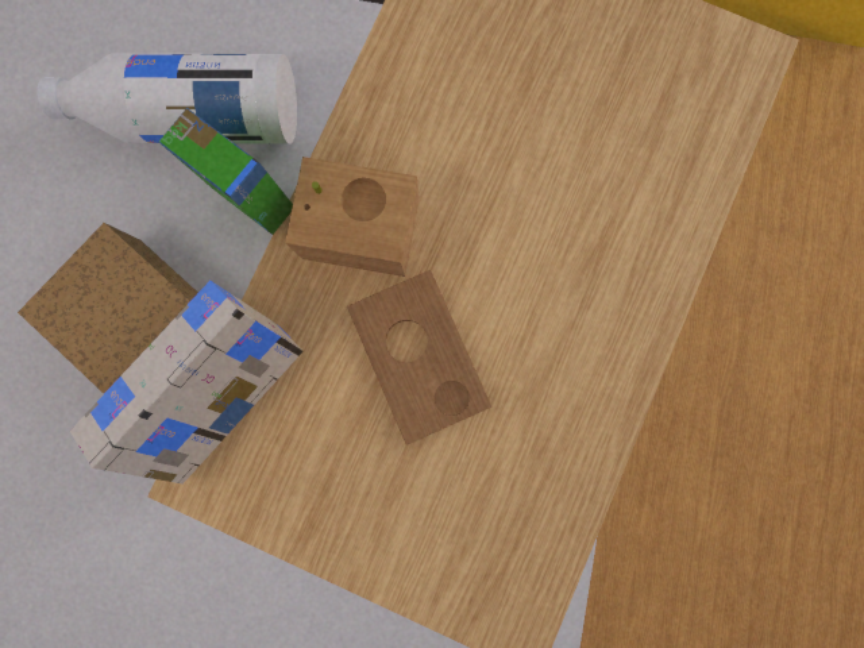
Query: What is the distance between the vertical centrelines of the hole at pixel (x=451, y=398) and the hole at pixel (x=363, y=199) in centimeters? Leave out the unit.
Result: 15.3
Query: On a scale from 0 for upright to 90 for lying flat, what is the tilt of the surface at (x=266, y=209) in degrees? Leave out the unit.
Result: 0
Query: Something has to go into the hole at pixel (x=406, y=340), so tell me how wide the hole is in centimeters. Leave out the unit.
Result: 3.2
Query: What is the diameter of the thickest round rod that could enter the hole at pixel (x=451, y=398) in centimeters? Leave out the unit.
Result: 2.7
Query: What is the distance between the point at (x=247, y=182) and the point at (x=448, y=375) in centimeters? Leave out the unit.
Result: 19.7
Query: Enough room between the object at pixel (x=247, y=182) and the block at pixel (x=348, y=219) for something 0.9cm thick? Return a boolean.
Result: true
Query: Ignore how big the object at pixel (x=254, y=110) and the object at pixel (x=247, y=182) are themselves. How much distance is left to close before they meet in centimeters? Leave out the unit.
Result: 0.6
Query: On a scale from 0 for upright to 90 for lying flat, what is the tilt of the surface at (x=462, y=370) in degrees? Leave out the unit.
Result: 90
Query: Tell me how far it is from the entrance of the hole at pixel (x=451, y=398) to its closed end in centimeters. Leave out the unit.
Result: 0.4
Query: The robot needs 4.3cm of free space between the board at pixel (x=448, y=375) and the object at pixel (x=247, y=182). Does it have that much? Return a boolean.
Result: true
